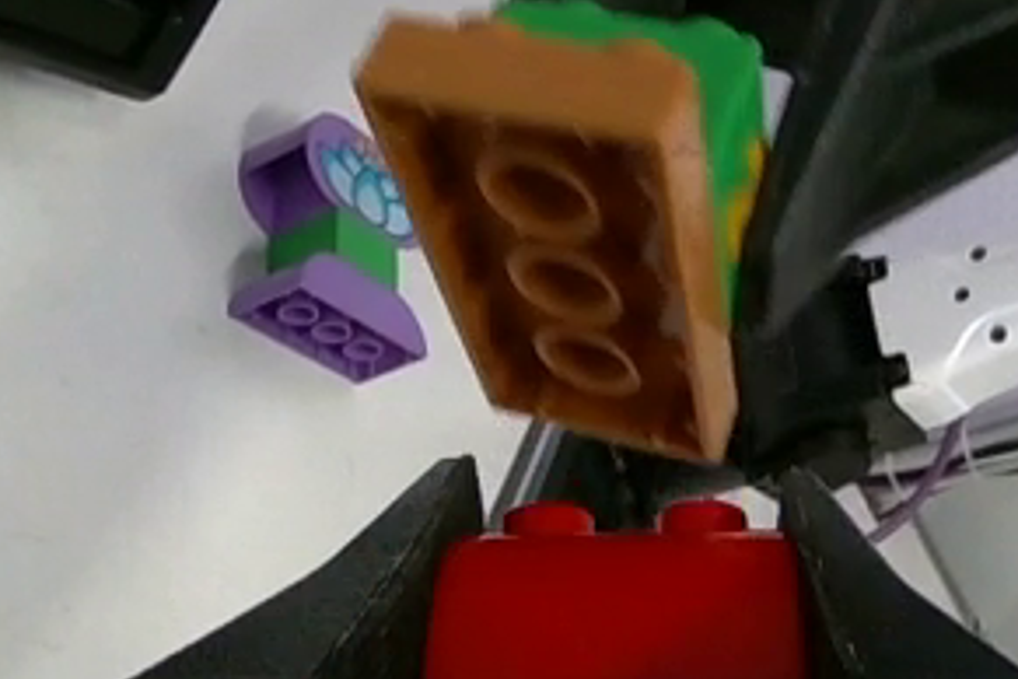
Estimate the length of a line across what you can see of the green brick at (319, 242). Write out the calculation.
Physical span ≈ 4.1 cm
Edges: (277, 236), (398, 254)
Span in the image = sqrt((398 - 277)^2 + (254 - 236)^2) = 122 px
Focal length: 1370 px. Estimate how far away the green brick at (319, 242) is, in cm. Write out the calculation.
Depth = focal length * physical span / span in the image = 1370 * 4.1 / 122 = 46.0 cm
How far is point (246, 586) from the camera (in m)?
0.412
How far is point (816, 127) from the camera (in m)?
0.160
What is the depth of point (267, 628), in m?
0.098
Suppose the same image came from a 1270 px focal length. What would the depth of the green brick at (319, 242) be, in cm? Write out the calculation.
Depth = focal length * physical span / span in the image = 1270 * 4.1 / 122 = 42.7 cm
